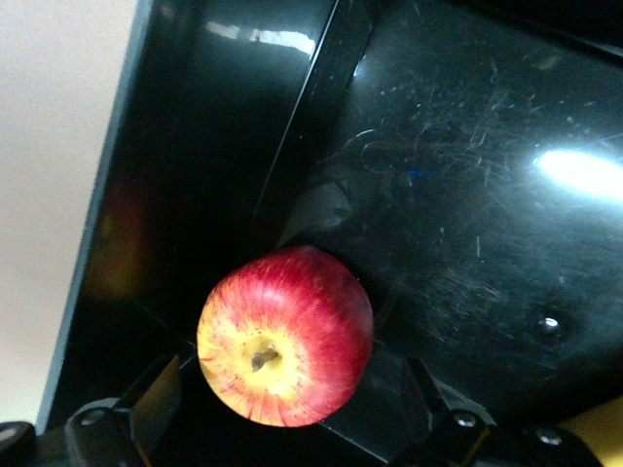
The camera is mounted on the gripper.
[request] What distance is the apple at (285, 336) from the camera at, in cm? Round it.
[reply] The z-distance from the camera to the apple at (285, 336) is 13 cm.
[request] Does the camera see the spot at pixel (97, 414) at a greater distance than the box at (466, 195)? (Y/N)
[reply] N
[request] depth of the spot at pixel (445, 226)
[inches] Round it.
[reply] From where the picture was taken, the spot at pixel (445, 226) is about 7 in away.
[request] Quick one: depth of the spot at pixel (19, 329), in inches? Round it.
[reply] The estimated depth of the spot at pixel (19, 329) from the camera is 11 in.
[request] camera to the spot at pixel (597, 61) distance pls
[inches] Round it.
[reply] The spot at pixel (597, 61) lies at roughly 6 in from the camera.
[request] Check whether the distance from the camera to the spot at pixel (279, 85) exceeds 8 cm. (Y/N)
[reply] Y
